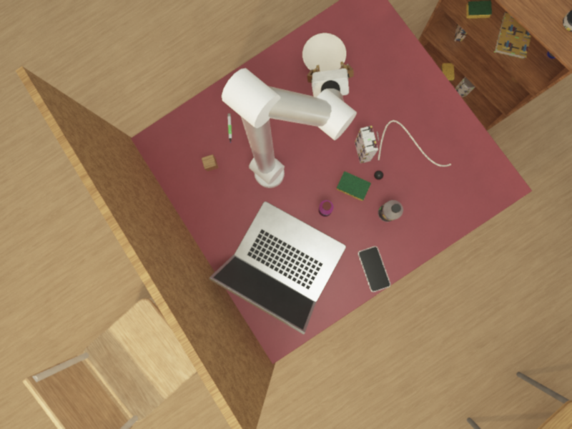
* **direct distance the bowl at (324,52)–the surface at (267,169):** 1.9 feet.
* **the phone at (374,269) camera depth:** 4.7 feet.
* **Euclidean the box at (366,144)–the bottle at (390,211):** 0.8 feet.
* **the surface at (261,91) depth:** 2.6 feet.
